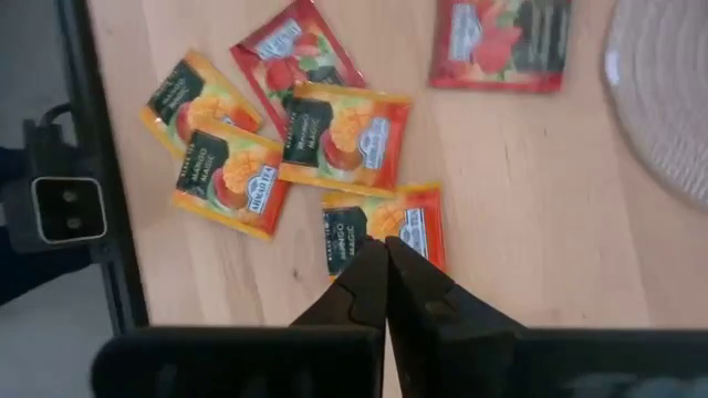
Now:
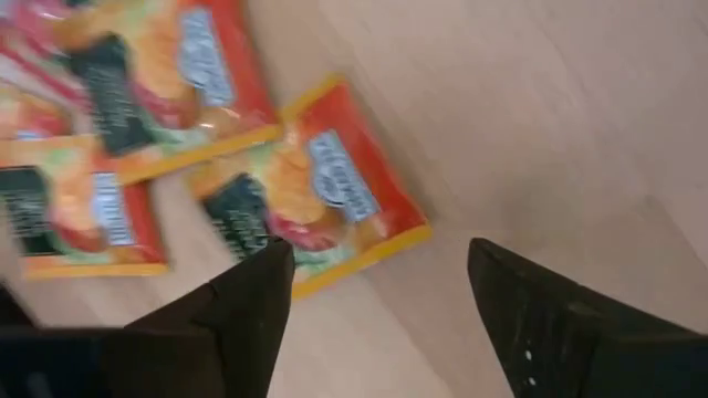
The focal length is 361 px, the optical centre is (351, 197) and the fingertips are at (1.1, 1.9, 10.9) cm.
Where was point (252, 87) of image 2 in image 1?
[390, 168]
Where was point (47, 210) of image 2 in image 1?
[217, 169]
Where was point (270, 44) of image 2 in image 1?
[411, 153]
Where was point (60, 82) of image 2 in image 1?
[274, 107]
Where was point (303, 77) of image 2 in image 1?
[420, 177]
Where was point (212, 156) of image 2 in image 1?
[347, 190]
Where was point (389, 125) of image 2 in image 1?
[452, 221]
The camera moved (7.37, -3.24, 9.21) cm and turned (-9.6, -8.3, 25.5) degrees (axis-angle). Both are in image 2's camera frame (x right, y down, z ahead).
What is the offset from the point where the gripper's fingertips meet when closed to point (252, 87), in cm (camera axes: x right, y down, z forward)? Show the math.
In image 1: (390, 168)
Lens distortion: small
Without the rotation = (390, 168) rotated by (9.6, 8.3, -25.5) degrees = (413, 79)
Disparity in x = 413 - 252 = 161 px
Pixels from centre = 413 - 351 = 62 px
Depth = (focal length · move right - pixels from centre · move ahead) / disparity = (361 · 7.37 - 62 · 9.21) / 161 = (2660.57 - 571.02) / 161 = 2089.55 / 161 = 13.0 cm
Right of the camera = (x - centre x) · depth / focal length = (252 - 351) · 13.0 / 361 = -3.6 cm
Down from the camera = (y - centre y) · depth / focal length = (87 - 197) · 13.0 / 361 = -4.0 cm
From the fingertips = (right, down, depth) - fingertips = (-3.6, -4.0, 13.0) - (1.1, 1.9, 10.9) = (-4.7, -5.9, 2.1) cm
Between the fingers? no
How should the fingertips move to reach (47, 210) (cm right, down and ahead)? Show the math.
In image 1: (217, 169)
Lens distortion: small
Without the rotation = (217, 169) rotated by (9.6, 8.3, -25.5) degrees = (259, 159)
Disparity in x = 259 - 47 = 212 px
Pixels from centre = 259 - 351 = -92 px
Depth = (focal length · move right - pixels from centre · move ahead) / disparity = (361 · 7.37 - (-92) · 9.21) / 212 = (2660.57 - (-847.32)) / 212 = 3507.89 / 212 = 16.5 cm
Right of the camera ≈ -14.1 cm
Down from the camera ≈ 0.6 cm
From the fingertips = (right, down, depth) - fingertips = (-14.1, 0.6, 16.5) - (1.1, 1.9, 10.9) = (-15.2, -1.3, 5.6) cm
Between the fingers? no
